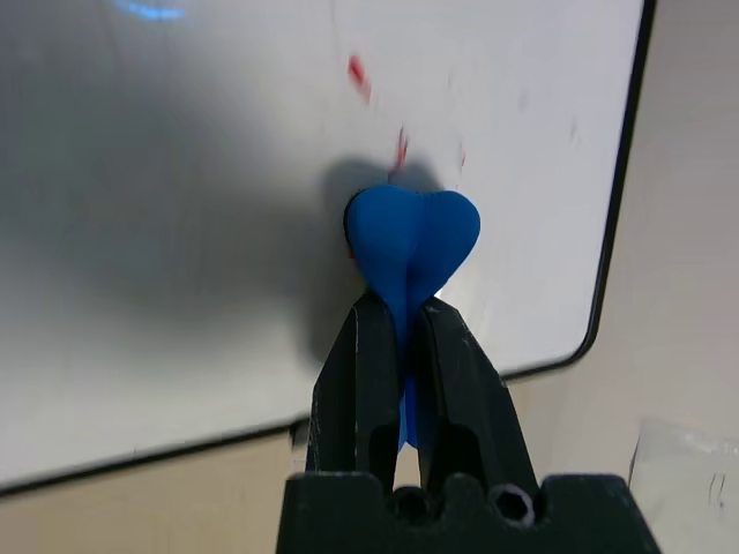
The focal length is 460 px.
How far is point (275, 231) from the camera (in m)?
0.120
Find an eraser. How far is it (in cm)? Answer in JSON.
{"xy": [413, 236], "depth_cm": 11.8}
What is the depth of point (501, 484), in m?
0.068
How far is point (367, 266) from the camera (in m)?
0.116
